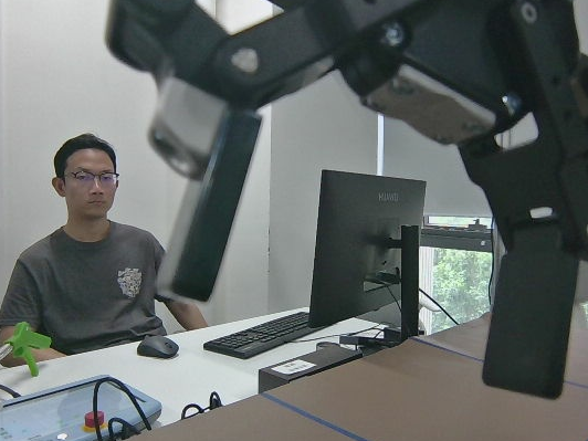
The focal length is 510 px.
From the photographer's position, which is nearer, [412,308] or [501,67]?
[501,67]

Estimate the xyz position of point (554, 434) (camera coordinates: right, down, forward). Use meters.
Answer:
(0.330, 0.272, 0.634)

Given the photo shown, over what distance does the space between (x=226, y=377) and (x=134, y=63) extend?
41.78 inches

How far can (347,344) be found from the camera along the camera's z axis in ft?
4.155

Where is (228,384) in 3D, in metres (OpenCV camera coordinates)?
(-0.136, 0.340, 1.068)

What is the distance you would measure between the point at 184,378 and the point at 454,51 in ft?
3.535

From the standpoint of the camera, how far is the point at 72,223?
1636 millimetres

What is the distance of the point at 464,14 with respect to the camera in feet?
0.394

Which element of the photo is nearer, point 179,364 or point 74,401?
point 74,401

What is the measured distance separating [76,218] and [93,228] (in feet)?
0.190

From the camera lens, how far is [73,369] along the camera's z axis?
1.142m

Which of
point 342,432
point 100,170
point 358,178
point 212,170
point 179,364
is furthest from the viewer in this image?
point 100,170

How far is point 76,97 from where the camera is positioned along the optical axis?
7.498 feet

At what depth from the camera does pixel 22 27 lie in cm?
212.7

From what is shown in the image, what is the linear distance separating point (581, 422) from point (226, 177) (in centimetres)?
74.5

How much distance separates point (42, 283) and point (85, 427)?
85.7 cm

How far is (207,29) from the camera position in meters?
0.105

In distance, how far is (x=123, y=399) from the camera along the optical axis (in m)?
0.923

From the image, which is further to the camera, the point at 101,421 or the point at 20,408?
the point at 20,408

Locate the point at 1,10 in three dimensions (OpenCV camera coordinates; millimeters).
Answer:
(-1151, -828, 2068)

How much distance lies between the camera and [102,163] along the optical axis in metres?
1.601

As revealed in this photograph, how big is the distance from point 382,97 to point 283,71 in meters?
0.026

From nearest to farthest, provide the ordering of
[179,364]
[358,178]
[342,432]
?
[342,432] → [358,178] → [179,364]
